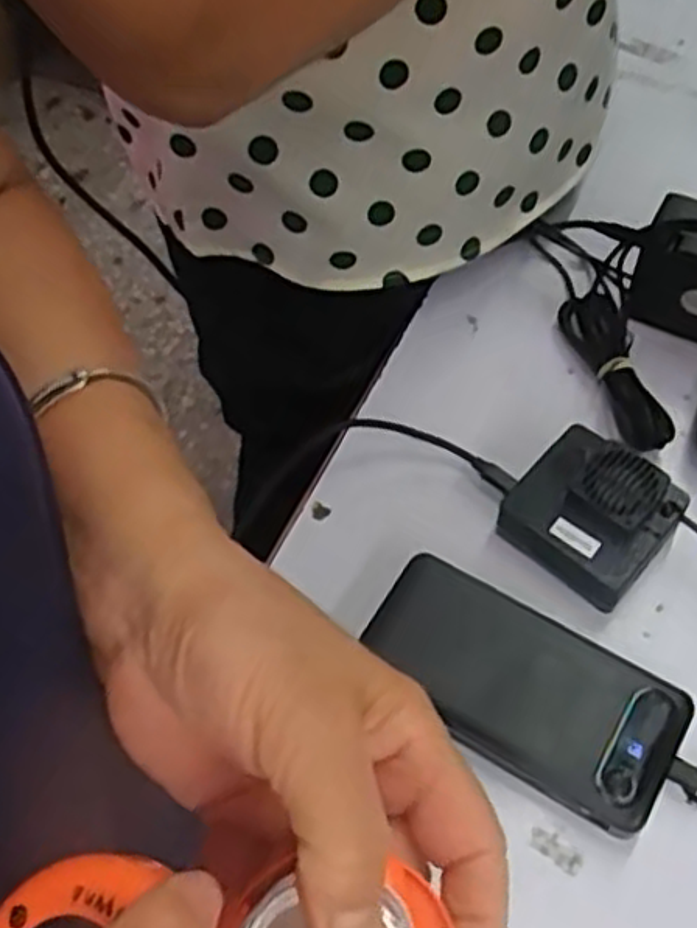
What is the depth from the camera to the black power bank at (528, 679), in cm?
46.8
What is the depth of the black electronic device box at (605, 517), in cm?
50.7
